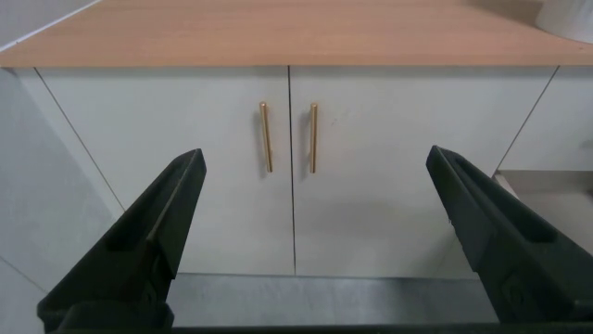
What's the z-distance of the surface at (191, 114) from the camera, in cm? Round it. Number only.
56

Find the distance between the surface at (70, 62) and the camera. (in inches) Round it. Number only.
18

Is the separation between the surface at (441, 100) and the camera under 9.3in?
No

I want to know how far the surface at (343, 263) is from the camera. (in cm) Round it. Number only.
91

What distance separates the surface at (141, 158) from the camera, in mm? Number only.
639

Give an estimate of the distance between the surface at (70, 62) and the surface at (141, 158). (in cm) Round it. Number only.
23

